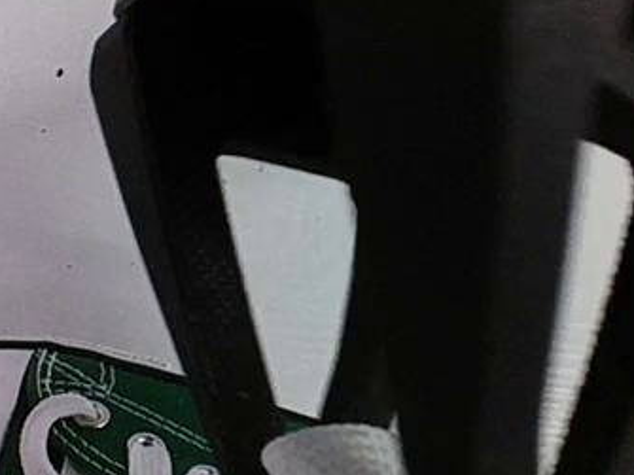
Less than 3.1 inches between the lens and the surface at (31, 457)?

no

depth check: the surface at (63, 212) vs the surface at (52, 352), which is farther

the surface at (63, 212)

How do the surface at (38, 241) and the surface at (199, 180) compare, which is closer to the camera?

The surface at (199, 180) sits closer.

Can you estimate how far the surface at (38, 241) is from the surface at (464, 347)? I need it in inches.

I'd say 8.2 inches.

